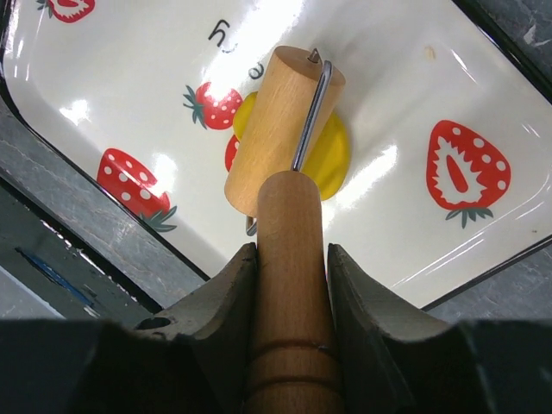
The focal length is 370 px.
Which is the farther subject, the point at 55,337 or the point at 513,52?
the point at 513,52

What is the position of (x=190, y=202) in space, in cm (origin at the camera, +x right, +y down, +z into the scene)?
(-6.8, -0.4, 30.2)

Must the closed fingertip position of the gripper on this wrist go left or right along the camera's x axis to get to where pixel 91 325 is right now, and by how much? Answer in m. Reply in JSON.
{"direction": "left", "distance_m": 0.025}

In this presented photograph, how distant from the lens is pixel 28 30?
27.9 cm

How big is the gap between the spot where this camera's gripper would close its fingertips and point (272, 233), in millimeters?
17

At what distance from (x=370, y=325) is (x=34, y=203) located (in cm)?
40.7

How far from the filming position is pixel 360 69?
0.687 feet

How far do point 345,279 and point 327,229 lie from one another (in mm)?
167

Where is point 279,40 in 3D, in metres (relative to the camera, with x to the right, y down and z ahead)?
(0.002, -0.097, 0.218)

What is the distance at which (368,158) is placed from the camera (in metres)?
0.23

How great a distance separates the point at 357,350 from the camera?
67 mm

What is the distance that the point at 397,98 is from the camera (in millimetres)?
209

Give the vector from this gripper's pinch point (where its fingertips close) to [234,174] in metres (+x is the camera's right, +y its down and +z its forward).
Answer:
(-0.032, -0.037, 0.070)

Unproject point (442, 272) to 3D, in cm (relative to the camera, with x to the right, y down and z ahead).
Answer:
(11.6, 4.6, 25.1)

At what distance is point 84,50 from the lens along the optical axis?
27.0cm

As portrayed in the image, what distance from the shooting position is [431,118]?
207 mm

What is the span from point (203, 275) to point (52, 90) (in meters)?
0.19

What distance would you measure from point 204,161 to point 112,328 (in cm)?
24.9

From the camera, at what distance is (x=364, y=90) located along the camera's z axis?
0.701ft

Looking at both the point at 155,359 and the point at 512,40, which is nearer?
the point at 155,359

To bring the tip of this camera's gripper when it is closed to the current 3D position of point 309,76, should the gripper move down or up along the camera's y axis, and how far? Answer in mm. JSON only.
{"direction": "up", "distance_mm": 80}

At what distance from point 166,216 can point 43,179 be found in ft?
0.44

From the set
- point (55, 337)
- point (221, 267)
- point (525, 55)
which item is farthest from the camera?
point (221, 267)

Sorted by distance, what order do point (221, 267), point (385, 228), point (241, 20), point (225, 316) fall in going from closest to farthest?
1. point (225, 316)
2. point (241, 20)
3. point (385, 228)
4. point (221, 267)

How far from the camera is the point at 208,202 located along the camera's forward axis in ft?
0.97

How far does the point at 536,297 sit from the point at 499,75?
152mm

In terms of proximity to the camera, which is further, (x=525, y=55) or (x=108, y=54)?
(x=108, y=54)
